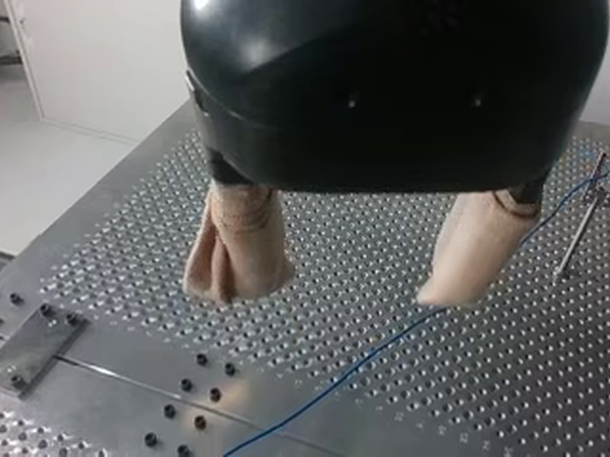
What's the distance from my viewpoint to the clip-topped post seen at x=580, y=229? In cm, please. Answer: 64.0 centimetres.
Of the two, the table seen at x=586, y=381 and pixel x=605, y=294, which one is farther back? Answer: Pixel x=605, y=294 is deeper.
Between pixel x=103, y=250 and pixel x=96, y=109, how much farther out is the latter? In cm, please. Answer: Something like 128.1 centimetres.
